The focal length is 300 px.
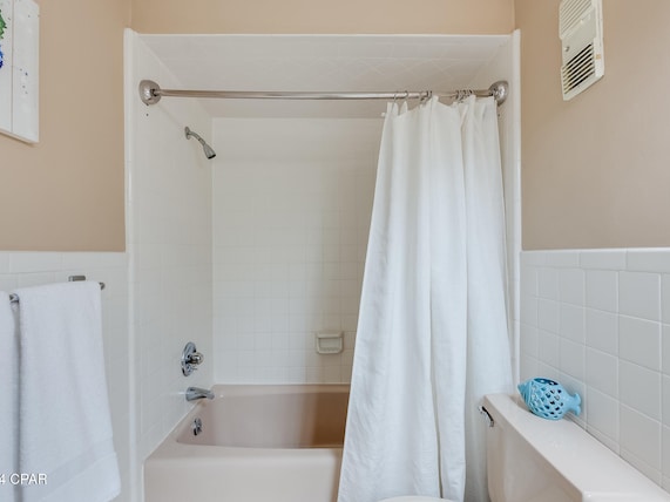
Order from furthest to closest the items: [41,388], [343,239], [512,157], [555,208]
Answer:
1. [343,239]
2. [512,157]
3. [555,208]
4. [41,388]

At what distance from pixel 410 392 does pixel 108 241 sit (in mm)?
1207

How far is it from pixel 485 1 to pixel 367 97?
580mm

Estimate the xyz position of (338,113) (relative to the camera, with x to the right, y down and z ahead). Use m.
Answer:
(0.02, -0.85, 1.86)

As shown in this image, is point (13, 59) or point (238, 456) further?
point (238, 456)

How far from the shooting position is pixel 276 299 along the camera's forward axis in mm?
1981

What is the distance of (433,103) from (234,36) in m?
0.81

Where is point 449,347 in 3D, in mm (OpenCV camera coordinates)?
(415, 349, 1078)

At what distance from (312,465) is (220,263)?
129cm

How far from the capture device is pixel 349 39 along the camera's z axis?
1162mm

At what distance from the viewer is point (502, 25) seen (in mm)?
1153

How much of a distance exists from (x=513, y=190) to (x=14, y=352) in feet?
4.94

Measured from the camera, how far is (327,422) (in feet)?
6.16

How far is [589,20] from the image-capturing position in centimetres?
80

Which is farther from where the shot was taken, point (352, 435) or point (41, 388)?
point (352, 435)

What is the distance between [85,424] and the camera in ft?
2.39

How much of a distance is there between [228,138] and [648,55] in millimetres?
1922

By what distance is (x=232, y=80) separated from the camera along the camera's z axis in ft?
4.77

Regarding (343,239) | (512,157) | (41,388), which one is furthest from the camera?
(343,239)

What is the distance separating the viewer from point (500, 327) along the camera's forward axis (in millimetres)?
1104

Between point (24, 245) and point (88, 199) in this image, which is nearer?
point (24, 245)

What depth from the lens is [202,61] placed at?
1.31 metres

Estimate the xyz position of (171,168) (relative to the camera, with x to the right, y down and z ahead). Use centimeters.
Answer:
(-78, -39, 144)
